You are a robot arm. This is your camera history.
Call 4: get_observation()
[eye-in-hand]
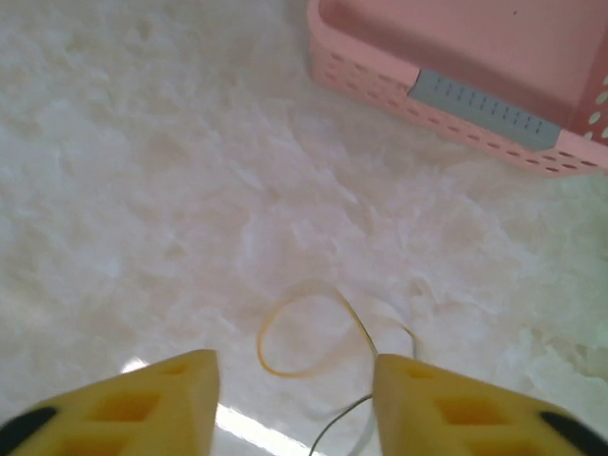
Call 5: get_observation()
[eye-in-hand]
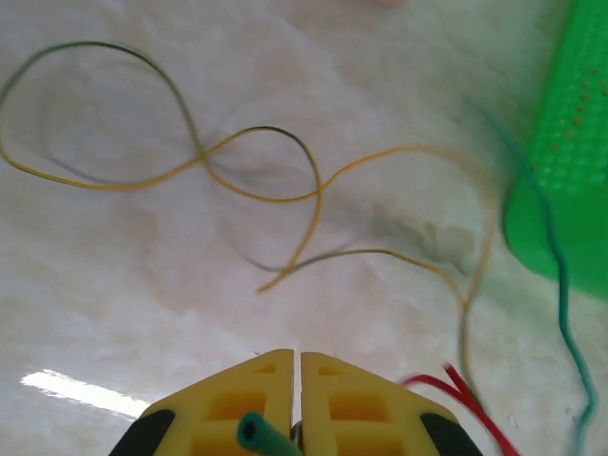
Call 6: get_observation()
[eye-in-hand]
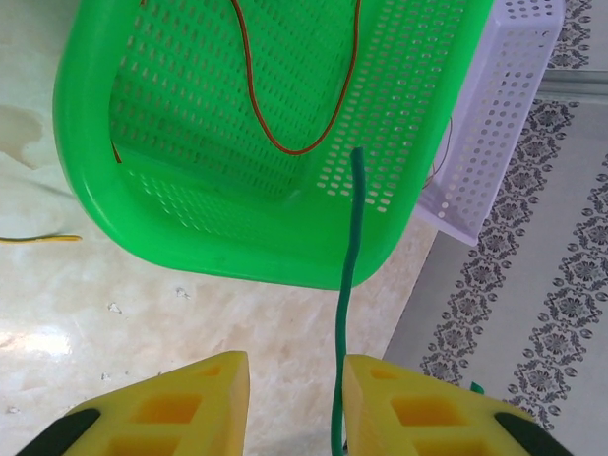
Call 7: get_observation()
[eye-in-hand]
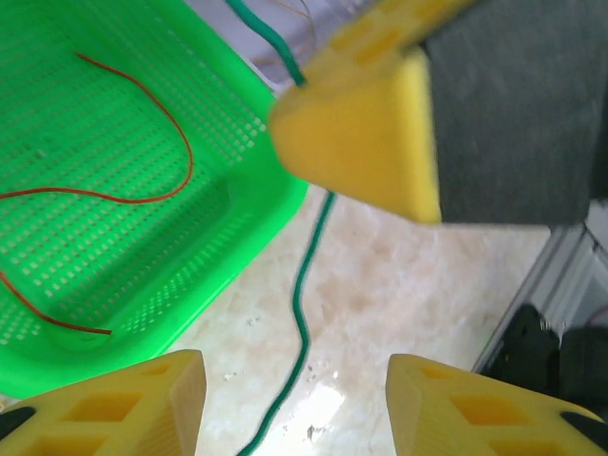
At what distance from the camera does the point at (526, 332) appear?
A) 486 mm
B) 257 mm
A) 486 mm
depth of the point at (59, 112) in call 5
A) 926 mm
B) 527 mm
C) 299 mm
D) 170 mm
D) 170 mm
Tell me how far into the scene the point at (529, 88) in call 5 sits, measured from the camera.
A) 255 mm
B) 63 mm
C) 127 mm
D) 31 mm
A) 255 mm
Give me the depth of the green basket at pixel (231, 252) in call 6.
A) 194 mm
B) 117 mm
A) 194 mm
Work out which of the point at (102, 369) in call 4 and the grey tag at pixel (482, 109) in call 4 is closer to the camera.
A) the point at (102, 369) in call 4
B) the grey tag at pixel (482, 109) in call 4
B) the grey tag at pixel (482, 109) in call 4
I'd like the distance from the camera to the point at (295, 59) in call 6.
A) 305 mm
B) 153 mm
A) 305 mm
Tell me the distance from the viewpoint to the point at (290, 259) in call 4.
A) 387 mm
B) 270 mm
B) 270 mm
